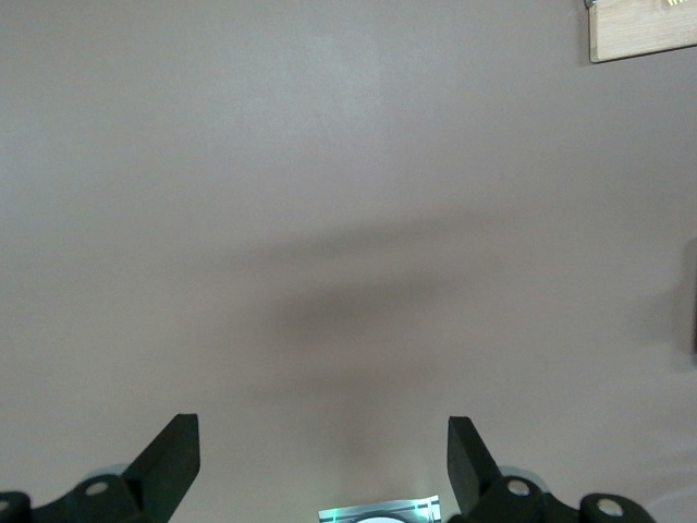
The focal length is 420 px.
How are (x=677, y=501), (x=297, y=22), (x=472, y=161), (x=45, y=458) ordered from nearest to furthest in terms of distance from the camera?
(x=297, y=22) → (x=472, y=161) → (x=45, y=458) → (x=677, y=501)

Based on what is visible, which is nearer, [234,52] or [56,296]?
[234,52]

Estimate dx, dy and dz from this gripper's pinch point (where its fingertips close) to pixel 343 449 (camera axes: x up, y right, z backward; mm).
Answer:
(-216, -2, -476)

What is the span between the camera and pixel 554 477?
661 mm

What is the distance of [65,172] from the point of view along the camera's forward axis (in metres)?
0.521

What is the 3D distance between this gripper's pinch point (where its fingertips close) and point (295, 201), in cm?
40.4

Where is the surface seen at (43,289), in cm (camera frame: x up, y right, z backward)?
(-3.1, -41.5, -56.2)

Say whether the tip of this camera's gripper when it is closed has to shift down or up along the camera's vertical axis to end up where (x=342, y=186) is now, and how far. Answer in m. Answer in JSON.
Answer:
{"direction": "up", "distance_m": 0.162}

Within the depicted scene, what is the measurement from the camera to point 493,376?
61.0 centimetres

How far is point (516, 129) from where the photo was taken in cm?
51.7

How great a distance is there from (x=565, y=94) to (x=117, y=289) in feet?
2.051

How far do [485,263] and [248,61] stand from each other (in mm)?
387

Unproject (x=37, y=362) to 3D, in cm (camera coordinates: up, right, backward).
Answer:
(-13.6, -44.4, -59.0)

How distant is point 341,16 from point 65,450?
71.7 centimetres

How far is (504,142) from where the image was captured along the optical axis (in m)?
0.521

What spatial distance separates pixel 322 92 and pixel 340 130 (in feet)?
0.158

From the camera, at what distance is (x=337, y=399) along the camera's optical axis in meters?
0.616

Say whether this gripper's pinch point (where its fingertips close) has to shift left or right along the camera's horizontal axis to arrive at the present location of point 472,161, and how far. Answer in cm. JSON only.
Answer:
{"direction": "right", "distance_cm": 16.1}

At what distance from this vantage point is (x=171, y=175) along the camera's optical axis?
525mm

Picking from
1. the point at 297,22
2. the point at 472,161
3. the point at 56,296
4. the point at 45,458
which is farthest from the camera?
the point at 45,458

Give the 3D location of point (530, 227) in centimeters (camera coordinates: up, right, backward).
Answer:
(5.1, 23.5, -55.1)

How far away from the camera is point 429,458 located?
0.647m

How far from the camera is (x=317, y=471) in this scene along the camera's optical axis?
65.0 centimetres

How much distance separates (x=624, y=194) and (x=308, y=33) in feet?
1.454

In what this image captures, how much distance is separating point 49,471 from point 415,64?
782 millimetres

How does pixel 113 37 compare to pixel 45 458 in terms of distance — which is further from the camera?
pixel 45 458
